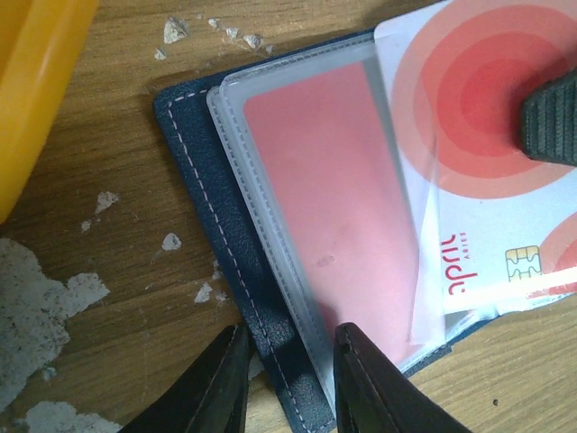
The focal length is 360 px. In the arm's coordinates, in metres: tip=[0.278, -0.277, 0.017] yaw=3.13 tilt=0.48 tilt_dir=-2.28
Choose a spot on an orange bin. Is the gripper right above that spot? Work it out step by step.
Orange bin: pixel (42, 32)
Where the gripper would land: (286, 343)
Gap right in the picture ≈ -0.045 m
Gap up in the picture ≈ 0.063 m
Picture right, in the arm's axes = (cos(yaw), sin(yaw)) = (cos(3.13), sin(3.13)) = (-1.000, 0.012)
Picture up, in the arm's axes = (-sin(yaw), cos(yaw)) = (-0.012, -1.000)
Move = gap right × picture right + gap up × picture up = -0.045 × (-1.000, 0.012) + 0.063 × (-0.012, -1.000) = (0.044, -0.064) m
New position = tip + move = (0.278, -0.277) + (0.044, -0.064) = (0.322, -0.341) m
Distance to move = √(0.044² + (-0.064)²) = 0.078 m
Lined up (within 0.02 m)? 0.078 ≥ 0.02, so no
